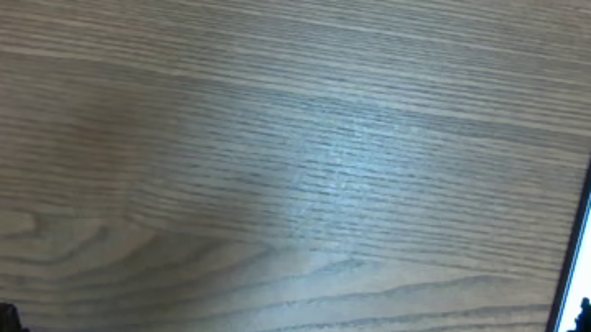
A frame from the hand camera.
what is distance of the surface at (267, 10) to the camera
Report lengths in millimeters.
311 mm
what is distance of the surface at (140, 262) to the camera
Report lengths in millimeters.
301 mm
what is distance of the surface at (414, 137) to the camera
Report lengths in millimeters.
322 mm
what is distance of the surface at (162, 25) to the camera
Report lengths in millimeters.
303 mm
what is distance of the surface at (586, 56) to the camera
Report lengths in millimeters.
337 mm
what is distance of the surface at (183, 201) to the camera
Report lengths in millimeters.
305 mm
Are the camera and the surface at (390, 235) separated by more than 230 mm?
yes
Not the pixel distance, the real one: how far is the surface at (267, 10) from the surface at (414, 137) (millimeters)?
115 mm
